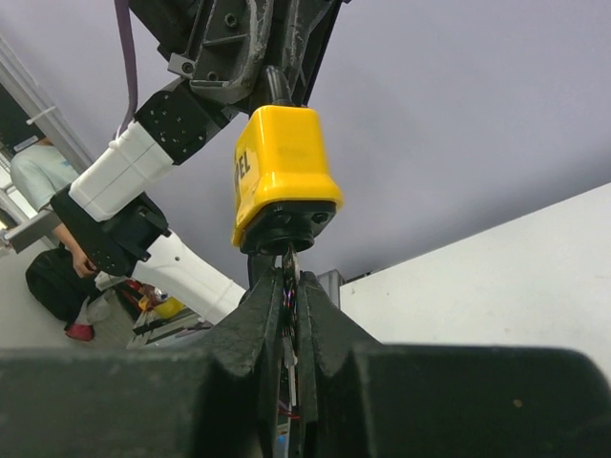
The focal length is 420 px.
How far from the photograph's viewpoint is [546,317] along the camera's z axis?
1.801 feet

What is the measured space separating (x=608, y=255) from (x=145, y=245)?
624 mm

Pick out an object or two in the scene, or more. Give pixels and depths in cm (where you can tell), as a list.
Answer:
- table (563,286): 57.3 cm
- yellow padlock (283,172): 12.7 cm
- key (288,260)

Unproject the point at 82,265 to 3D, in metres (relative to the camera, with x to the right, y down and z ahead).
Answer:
(-0.867, 0.143, 1.588)

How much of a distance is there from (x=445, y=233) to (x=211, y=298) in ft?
1.58

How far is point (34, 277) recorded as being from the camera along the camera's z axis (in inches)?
95.25

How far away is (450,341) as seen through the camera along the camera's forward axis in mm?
594

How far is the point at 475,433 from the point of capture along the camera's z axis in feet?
0.10

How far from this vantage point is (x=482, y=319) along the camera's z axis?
0.60m

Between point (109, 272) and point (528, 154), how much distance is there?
2.258ft

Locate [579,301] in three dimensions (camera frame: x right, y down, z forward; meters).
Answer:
(0.358, 0.095, 0.542)

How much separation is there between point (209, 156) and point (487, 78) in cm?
48.1

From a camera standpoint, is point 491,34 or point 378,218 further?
point 378,218

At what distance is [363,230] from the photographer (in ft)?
2.66

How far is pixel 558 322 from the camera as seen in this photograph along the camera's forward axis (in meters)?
0.53

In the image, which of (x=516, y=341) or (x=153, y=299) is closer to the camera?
(x=516, y=341)

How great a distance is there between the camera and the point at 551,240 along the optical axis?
0.65 m
